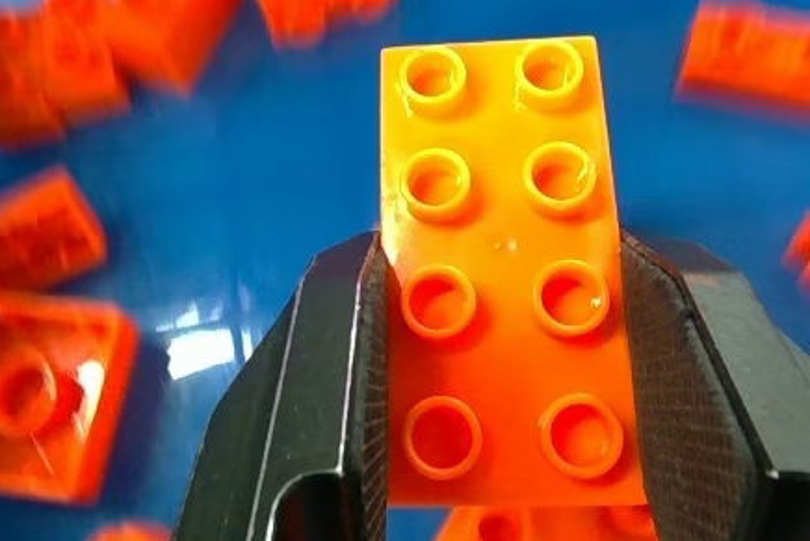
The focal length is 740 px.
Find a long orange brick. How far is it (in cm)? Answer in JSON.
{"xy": [508, 134], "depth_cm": 10.3}
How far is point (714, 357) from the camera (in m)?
0.067
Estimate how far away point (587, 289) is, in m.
0.094
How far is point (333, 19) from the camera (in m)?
0.185
